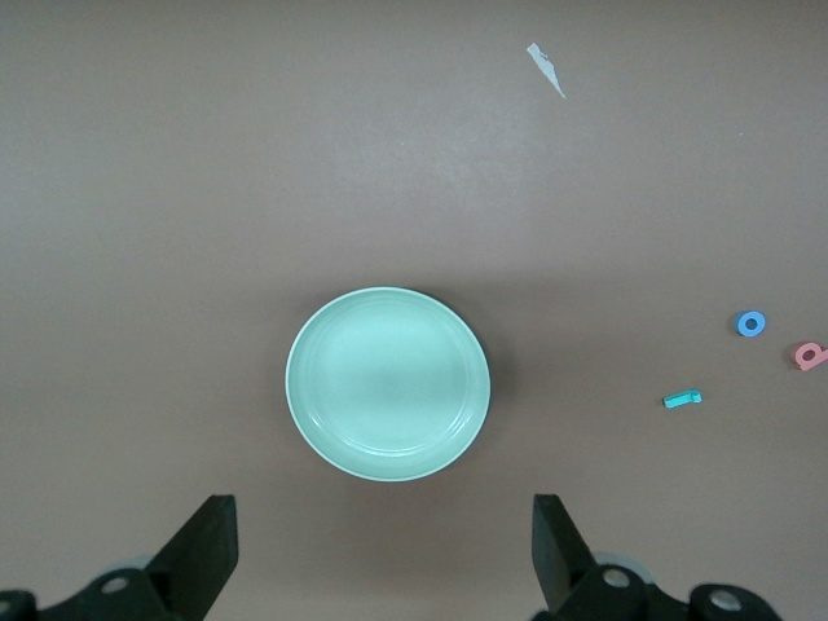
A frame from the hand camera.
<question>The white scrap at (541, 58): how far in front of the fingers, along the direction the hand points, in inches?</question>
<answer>Depth-wise, along the approach, the white scrap at (541, 58) lies in front of the fingers by 11.9 in.</answer>
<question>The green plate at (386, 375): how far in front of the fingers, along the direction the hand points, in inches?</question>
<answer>Depth-wise, along the approach, the green plate at (386, 375) lies in front of the fingers by 13.4 in.</answer>
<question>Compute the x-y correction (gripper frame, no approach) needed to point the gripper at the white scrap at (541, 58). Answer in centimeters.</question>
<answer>The sideways and vertical offset from the gripper's axis to the white scrap at (541, 58) is 11.9 cm to the right and 26.5 cm up.</answer>
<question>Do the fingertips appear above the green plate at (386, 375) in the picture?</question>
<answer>No.</answer>
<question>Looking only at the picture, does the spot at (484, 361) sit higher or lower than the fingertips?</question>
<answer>In the picture, the spot at (484, 361) appears higher than the fingertips.</answer>
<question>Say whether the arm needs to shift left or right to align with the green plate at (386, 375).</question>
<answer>To line up with the green plate at (386, 375), the gripper must shift left.</answer>
